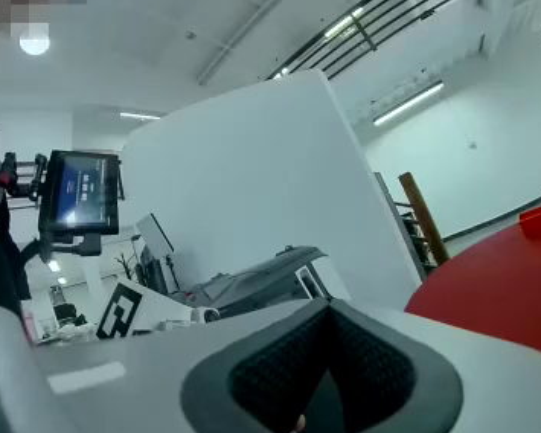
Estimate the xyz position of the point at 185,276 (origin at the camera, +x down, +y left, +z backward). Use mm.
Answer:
(672, 961, -2616)

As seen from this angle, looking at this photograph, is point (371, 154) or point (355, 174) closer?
point (355, 174)

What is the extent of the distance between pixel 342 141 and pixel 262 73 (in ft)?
20.769

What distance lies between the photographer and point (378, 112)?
336.4 centimetres

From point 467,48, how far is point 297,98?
3125mm

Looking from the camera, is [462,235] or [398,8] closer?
[398,8]

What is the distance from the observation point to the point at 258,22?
4.309 m

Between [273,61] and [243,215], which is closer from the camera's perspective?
[243,215]

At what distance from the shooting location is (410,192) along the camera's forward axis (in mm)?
2246

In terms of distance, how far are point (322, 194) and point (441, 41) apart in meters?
2.557

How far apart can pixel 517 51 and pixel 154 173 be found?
5660 millimetres

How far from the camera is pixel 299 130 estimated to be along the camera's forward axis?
54.59 inches

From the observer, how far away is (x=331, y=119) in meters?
1.230

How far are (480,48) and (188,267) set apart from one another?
514.3 cm

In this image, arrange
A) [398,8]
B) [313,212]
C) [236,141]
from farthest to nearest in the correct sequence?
[398,8] → [236,141] → [313,212]

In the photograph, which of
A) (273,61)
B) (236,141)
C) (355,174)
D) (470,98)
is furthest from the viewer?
(273,61)

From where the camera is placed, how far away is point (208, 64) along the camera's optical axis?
542.4cm

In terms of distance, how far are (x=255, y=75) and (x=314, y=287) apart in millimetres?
6944

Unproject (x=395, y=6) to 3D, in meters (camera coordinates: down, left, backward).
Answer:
(-2.796, -1.503, -1.996)

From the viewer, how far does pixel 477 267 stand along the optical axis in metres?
0.598

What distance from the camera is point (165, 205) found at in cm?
275.8

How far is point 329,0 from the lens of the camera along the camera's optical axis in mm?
4016

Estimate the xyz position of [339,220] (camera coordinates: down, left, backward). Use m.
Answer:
(0.027, -0.391, -1.288)
